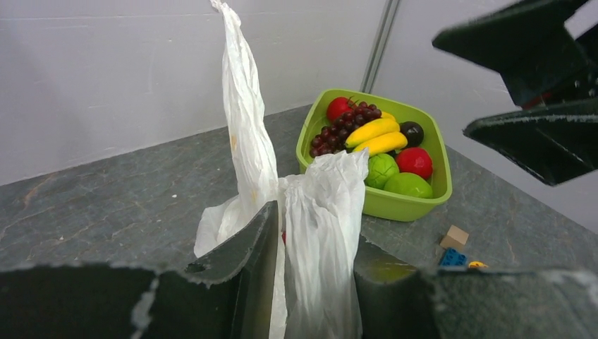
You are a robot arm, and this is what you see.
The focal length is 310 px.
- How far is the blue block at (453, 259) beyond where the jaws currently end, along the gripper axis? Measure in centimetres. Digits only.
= 11.7
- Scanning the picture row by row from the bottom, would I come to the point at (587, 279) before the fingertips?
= Yes
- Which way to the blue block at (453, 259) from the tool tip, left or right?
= right
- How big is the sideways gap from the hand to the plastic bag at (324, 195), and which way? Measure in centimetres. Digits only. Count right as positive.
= 1.0
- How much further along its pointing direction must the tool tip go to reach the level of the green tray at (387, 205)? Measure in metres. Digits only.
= 0.192
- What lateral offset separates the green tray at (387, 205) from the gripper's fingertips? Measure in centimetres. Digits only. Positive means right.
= 13.9
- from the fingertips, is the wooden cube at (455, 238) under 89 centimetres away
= Yes
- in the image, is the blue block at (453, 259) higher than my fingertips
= No
